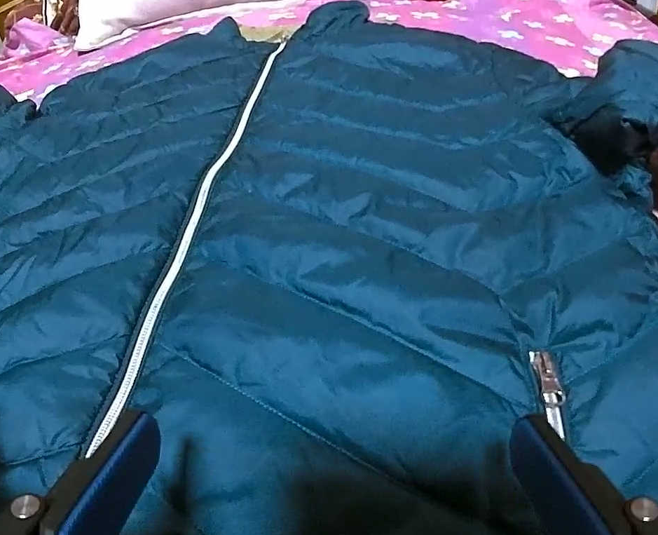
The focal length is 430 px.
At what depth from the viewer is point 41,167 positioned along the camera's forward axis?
28.1cm

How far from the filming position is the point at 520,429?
10.1 cm

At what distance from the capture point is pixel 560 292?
0.563 ft

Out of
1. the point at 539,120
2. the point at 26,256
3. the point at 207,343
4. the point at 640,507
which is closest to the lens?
the point at 640,507

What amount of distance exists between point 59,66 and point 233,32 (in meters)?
0.389

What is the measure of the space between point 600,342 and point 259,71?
349mm

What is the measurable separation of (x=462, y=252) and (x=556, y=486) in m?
0.127

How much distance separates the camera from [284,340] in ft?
0.521

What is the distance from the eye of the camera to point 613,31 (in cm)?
53.4

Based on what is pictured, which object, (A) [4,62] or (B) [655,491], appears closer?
(B) [655,491]

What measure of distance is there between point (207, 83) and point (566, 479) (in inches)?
15.34

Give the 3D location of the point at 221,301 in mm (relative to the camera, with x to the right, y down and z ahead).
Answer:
(-46, 14, 178)

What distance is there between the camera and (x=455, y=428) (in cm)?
13.5

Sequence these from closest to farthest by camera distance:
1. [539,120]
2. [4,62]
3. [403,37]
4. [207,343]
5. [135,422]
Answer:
1. [135,422]
2. [207,343]
3. [539,120]
4. [403,37]
5. [4,62]

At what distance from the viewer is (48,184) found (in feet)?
0.874

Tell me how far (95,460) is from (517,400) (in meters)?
0.139

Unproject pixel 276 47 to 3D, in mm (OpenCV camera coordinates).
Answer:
(-56, -235, 413)

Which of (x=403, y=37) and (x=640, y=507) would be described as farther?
(x=403, y=37)

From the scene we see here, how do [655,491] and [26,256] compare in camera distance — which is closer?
[655,491]

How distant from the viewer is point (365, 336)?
0.523 ft

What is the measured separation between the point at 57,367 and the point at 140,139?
0.200m

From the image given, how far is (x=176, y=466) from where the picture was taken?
0.129 metres

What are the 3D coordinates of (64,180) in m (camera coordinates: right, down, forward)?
(-0.193, -0.066, 0.268)
